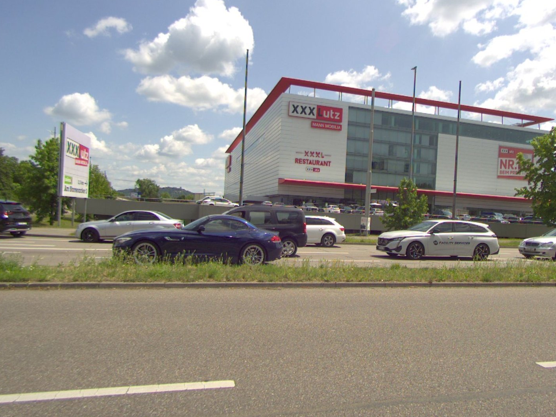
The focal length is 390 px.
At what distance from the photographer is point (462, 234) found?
13894 millimetres

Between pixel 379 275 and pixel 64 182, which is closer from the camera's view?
pixel 379 275

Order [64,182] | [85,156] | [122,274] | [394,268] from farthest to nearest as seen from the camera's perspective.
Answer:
[85,156], [64,182], [394,268], [122,274]

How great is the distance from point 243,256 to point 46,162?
3448 centimetres

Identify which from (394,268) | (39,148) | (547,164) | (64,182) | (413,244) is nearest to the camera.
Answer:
(394,268)

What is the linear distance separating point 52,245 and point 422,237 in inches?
531

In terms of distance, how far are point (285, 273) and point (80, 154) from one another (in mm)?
24531

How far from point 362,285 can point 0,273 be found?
6102mm

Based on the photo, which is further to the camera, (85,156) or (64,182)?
(85,156)

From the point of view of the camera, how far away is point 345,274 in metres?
7.64

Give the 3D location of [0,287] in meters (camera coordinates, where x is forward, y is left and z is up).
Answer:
(5.95, 4.13, -1.14)

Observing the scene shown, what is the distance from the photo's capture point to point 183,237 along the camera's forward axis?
9.12 metres

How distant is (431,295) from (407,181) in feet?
77.4

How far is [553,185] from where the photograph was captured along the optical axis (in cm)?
3200

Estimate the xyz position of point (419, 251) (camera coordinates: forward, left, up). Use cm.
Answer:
(1347, -501, -147)

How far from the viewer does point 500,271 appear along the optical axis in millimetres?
8719

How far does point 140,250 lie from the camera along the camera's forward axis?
29.6 ft

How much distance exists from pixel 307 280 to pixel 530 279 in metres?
4.94

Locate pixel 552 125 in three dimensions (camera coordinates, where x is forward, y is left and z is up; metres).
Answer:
(31.90, -23.20, 6.73)

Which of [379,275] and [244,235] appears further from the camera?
[244,235]

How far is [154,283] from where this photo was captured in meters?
6.46

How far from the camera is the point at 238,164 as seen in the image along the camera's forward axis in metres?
25.2

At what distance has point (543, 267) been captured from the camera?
9244mm
